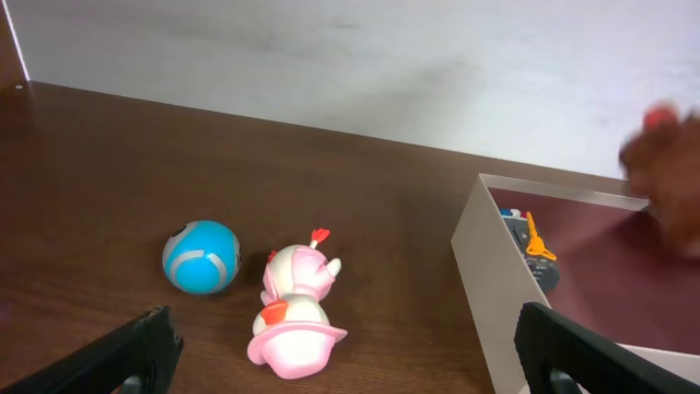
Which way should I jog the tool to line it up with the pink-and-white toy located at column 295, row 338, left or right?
Left
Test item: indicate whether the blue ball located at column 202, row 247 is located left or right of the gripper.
Left
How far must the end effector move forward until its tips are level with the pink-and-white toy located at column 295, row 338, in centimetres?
~9.4 centimetres
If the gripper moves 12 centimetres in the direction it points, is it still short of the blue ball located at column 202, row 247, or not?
Yes
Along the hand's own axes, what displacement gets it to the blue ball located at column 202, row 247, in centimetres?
Left: 11.1 centimetres / down: 7.8 centimetres / forward: 15.1 centimetres
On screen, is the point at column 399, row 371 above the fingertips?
No
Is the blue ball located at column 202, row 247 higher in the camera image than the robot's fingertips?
Yes
